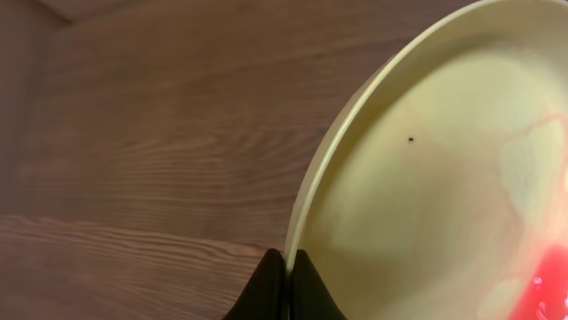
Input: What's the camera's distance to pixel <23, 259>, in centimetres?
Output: roughly 47.9 centimetres
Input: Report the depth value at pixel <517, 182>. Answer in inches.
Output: roughly 5.2 inches
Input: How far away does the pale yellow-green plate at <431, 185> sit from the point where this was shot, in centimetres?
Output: roughly 11.6 centimetres
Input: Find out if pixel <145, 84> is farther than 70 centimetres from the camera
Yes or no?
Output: no
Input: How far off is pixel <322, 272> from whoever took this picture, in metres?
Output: roughly 0.105 metres
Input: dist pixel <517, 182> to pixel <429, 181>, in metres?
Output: roughly 0.051 metres
